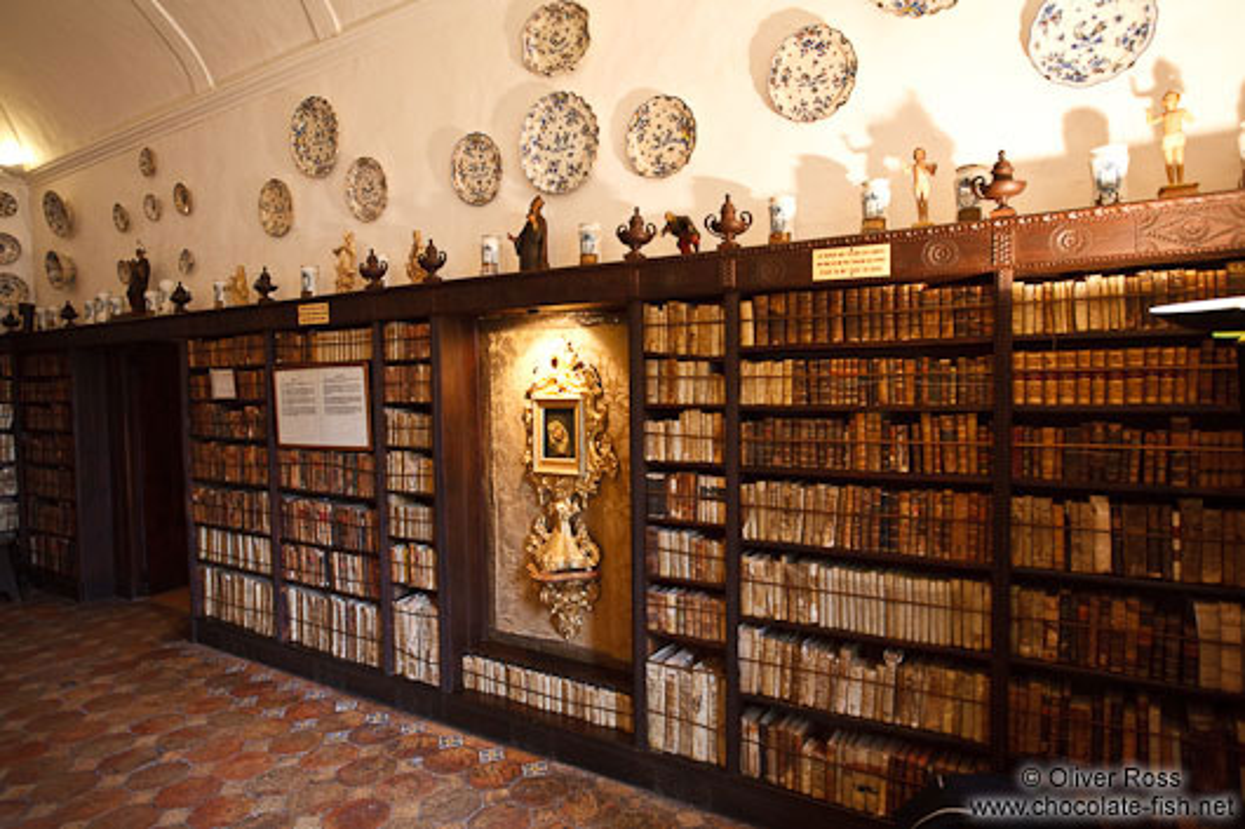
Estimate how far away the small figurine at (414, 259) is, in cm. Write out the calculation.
Edges: (416, 229), (414, 282)
Physical span ≈ 29.8 cm
Span in the image = √((416 − 414)² + (282 − 229)²) = 53 px
Focal length ≈ 710 px
Distance = focal length × physical span ÷ span in the image = 710 × 29.8 ÷ 53 = 399.2 cm
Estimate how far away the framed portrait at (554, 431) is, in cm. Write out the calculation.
Edges: (557, 397), (557, 475)
Physical span ≈ 39.6 cm
Span in the image = 475 − 397 = 78 px
Distance = focal length × physical span ÷ span in the image = 710 × 39.6 ÷ 78 = 360.5 cm
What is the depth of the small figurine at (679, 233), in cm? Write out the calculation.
Edges: (666, 213), (698, 251)
Physical span ≈ 21.2 cm
Span in the image = √((698 − 666)² + (251 − 213)²) = 50 px
Distance = focal length × physical span ÷ span in the image = 710 × 21.2 ÷ 50 = 301.0 cm
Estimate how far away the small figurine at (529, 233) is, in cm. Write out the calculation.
Edges: (536, 195), (541, 270)
Physical span ≈ 36.6 cm
Span in the image = √((541 − 536)² + (270 − 195)²) = 75 px
Distance = focal length × physical span ÷ span in the image = 710 × 36.6 ÷ 75 = 346.5 cm
